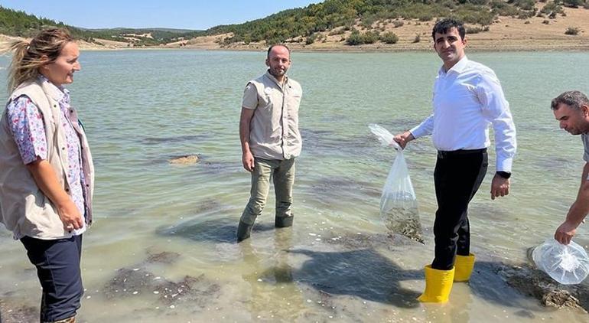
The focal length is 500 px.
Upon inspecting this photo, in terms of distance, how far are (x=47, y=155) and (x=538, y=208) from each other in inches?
248

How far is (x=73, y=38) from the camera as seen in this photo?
2.99 m

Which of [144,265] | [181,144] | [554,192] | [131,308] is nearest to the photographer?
[131,308]

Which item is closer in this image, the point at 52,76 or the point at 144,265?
the point at 52,76

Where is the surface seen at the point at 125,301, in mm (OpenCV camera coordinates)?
(-1458, 1208, 4293)

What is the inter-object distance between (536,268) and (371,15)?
6633 centimetres

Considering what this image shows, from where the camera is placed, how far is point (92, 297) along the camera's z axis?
4363mm

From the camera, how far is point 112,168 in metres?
8.99

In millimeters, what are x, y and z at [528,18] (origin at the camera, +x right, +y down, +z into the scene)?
(25963, -15850, 55438)

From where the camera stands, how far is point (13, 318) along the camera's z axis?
13.0ft

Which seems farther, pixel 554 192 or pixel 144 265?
pixel 554 192

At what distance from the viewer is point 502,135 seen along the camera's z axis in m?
3.80

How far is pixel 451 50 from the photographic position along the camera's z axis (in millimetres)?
3814

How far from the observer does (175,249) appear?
5438mm

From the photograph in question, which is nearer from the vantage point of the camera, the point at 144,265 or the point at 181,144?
the point at 144,265

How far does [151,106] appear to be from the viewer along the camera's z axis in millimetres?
17531

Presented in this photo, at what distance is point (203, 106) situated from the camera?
56.9 ft

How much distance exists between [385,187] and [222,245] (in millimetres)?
1981

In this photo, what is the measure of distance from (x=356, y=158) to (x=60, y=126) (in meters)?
7.52

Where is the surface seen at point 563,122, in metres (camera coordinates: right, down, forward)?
(2.08, -0.30, 3.85)

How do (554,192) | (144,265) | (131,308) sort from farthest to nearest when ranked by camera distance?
1. (554,192)
2. (144,265)
3. (131,308)

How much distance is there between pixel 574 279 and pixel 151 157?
7.81 meters

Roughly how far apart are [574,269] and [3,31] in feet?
261
